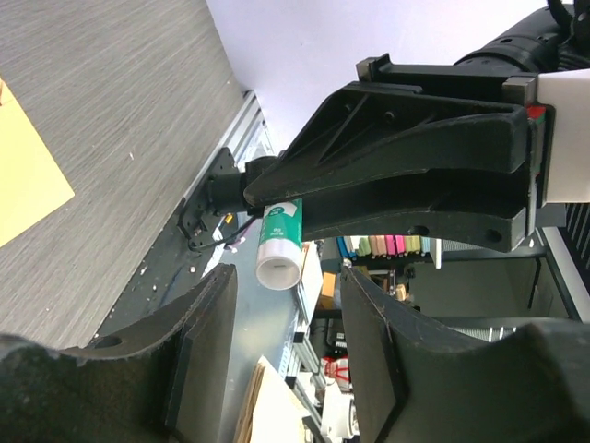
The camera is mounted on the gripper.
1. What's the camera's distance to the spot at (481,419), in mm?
45 millimeters
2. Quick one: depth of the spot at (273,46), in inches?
27.8 inches
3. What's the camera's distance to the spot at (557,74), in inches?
5.2 inches
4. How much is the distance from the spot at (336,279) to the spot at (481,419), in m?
3.381 meters
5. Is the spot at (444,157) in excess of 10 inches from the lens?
No
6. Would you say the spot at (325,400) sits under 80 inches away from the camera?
Yes
